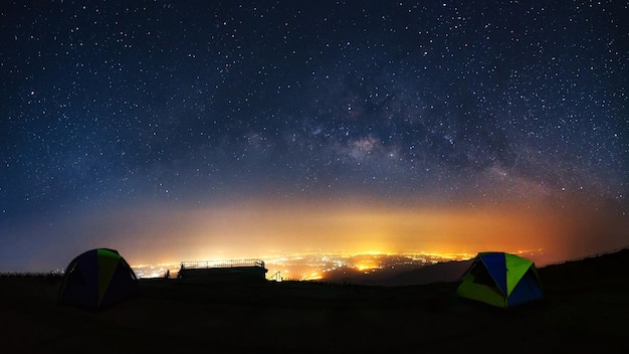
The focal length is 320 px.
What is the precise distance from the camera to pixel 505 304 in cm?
1185

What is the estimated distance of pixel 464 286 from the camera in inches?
543

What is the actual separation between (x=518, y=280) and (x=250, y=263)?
1055 inches

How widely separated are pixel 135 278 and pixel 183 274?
15894 mm

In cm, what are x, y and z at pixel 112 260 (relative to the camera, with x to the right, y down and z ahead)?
(-908, 376, 1451)

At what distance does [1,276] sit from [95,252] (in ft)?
63.4

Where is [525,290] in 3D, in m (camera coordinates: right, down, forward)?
(8.09, 4.34, 12.42)

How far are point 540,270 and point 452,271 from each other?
54.2 metres

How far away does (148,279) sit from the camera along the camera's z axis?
24.2 m

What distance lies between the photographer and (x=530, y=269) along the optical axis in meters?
12.8

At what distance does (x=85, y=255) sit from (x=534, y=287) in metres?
18.8

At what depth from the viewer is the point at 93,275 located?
1380cm

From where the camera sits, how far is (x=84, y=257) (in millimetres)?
14125

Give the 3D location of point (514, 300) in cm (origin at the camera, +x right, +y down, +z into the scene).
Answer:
(745, 458, 1202)

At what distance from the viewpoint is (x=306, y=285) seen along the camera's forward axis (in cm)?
2006

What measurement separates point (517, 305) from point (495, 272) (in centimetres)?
131

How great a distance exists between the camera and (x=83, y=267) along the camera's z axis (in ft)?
45.3

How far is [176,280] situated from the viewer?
939 inches
